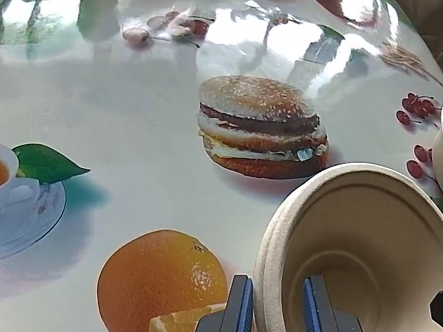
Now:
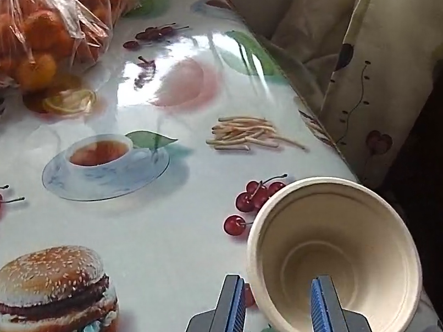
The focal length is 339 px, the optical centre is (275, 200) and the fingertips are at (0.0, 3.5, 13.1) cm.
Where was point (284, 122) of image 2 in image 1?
[427, 63]
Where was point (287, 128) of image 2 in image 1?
[429, 68]
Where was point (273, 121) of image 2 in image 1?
[420, 59]
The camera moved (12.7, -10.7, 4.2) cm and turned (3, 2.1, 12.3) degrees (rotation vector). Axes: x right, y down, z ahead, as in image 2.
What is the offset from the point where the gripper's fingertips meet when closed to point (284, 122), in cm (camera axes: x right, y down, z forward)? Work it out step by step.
Same point in image 1: (427, 63)
Lens distortion: too large to triangulate
Depth by eye ≈ 34.0 cm
Right of the camera = (x - centre x) * depth / focal length = (284 - 275) * 34.0 / 339 = 0.9 cm
Down from the camera = (y - centre y) * depth / focal length = (122 - 200) * 34.0 / 339 = -7.8 cm
From the fingertips = (right, down, depth) - fingertips = (0.9, -7.8, 34.0) - (0.0, 3.5, 13.1) = (0.9, -11.3, 20.9) cm
If I closed now, would that point be between the fingertips? no
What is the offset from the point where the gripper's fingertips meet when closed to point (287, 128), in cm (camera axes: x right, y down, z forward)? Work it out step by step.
Same point in image 1: (429, 68)
Lens distortion: too large to triangulate
Depth by eye ≈ 33.7 cm
Right of the camera = (x - centre x) * depth / focal length = (287 - 275) * 33.7 / 339 = 1.2 cm
Down from the camera = (y - centre y) * depth / focal length = (128 - 200) * 33.7 / 339 = -7.2 cm
From the fingertips = (right, down, depth) - fingertips = (1.2, -7.2, 33.7) - (0.0, 3.5, 13.1) = (1.2, -10.7, 20.6) cm
If I closed now, would that point be between the fingertips? no
